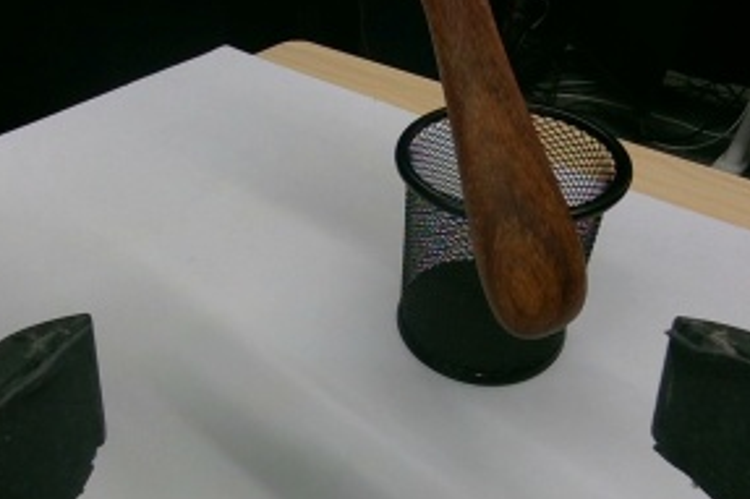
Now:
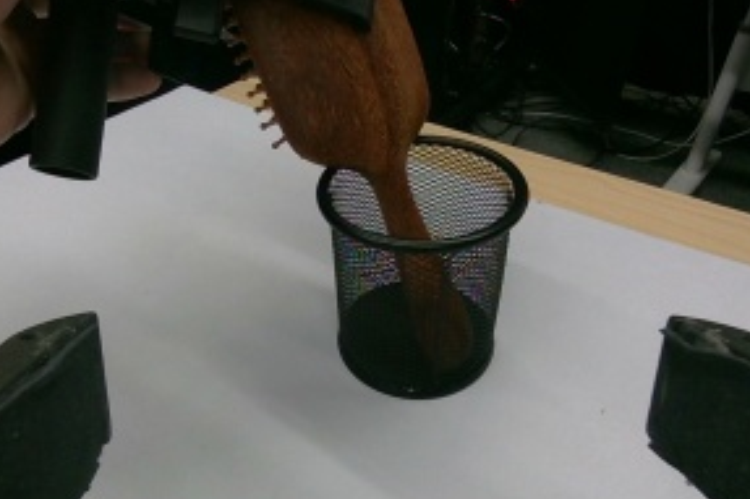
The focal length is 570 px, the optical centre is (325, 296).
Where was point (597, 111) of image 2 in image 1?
[635, 96]
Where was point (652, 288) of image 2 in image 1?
[734, 279]
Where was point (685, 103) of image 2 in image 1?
[728, 92]
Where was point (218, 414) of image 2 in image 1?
[269, 390]
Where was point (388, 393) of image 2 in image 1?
[452, 377]
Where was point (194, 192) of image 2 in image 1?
[237, 156]
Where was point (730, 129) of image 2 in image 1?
out of view
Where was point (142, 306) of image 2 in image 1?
[185, 273]
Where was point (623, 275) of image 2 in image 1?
[702, 264]
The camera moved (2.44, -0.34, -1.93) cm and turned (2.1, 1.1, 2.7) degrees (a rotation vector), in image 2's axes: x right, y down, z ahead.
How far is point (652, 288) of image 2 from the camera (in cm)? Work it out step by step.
Same point in image 1: (734, 279)
Lens distortion: small
Corrected for the turn = (734, 279) rotated by (-2.1, -1.1, -2.7) degrees = (717, 281)
Shift in x = 717 - 652 = 65 px
Pixels from centre = 717 - 325 = 392 px
Depth = (focal length * move right - pixels from centre * move ahead) / shift = (570 * 2.44 - 392 * (-1.93)) / 65 = (1390.8 - (-756.56)) / 65 = 2147.36 / 65 = 33.0 cm
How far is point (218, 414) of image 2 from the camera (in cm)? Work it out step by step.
Same point in image 1: (269, 390)
Lens distortion: small
Corrected for the turn = (269, 390) rotated by (-2.1, -1.1, -2.7) degrees = (263, 415)
Shift in x = 263 - 218 = 45 px
Pixels from centre = 263 - 325 = -62 px
Depth = (focal length * move right - pixels from centre * move ahead) / shift = (570 * 2.44 - (-62) * (-1.93)) / 45 = (1390.8 - 119.66) / 45 = 1271.14 / 45 = 28.2 cm
